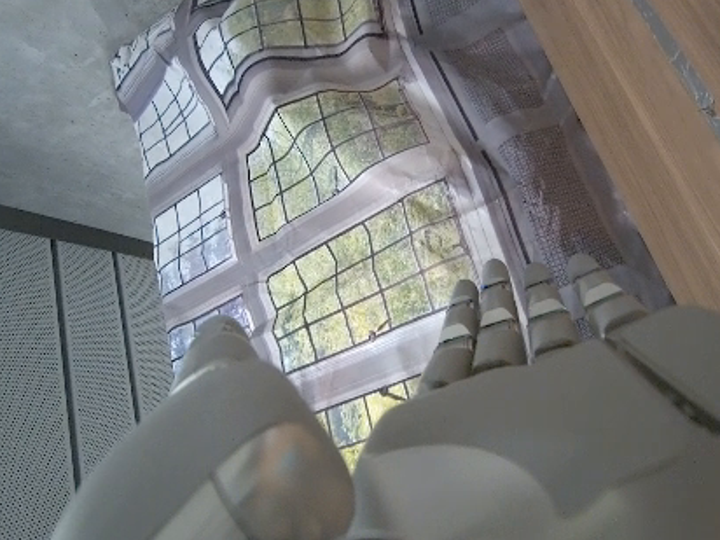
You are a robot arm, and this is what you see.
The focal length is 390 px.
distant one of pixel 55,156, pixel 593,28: pixel 55,156
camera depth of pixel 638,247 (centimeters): 45.5
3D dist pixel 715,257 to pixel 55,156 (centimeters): 159.0
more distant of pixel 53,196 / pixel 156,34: pixel 53,196
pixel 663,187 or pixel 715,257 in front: pixel 715,257
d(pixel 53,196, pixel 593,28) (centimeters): 162.7
